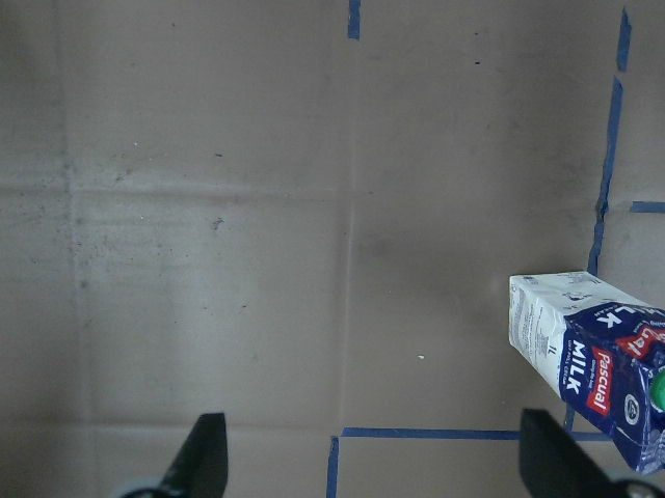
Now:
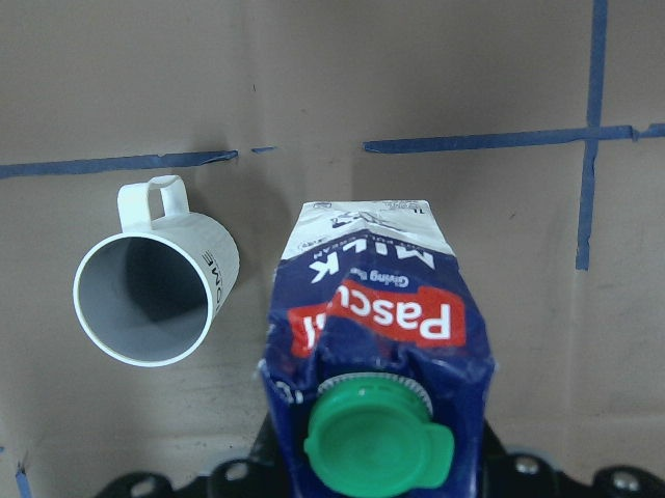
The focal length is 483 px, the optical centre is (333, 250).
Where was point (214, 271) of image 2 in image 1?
out of view
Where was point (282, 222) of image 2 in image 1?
out of view
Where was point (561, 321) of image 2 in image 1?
[334, 88]
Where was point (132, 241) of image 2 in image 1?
out of view
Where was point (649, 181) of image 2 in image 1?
out of view
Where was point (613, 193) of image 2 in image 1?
out of view
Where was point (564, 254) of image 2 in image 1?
[336, 19]
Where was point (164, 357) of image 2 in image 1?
out of view
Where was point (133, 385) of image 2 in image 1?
out of view
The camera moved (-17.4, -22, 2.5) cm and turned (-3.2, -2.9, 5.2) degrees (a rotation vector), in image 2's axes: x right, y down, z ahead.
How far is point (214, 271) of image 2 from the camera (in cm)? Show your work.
Match in image 1: out of view, so can't triangulate
Estimated depth: about 29.5 cm
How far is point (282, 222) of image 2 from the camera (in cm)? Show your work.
Match in image 1: out of view, so can't triangulate
Estimated depth: about 36.4 cm
